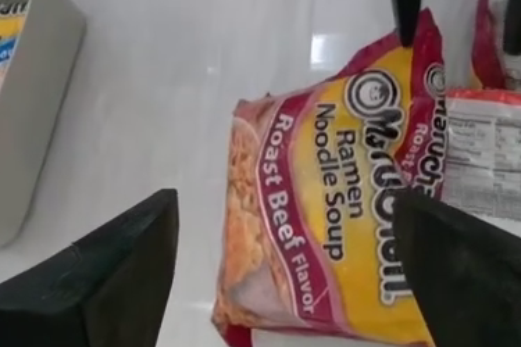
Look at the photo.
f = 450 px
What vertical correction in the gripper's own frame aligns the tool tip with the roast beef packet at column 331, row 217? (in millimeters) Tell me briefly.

It's 38 millimeters down.

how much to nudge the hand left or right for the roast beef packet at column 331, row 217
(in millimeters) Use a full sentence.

To be in line with the roast beef packet at column 331, row 217, the fingertips should slide 22 millimeters to the right.

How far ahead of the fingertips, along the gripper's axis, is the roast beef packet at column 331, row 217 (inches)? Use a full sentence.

In the gripper's forward direction, the gap from the tips to the roast beef packet at column 331, row 217 measures 2.6 inches.

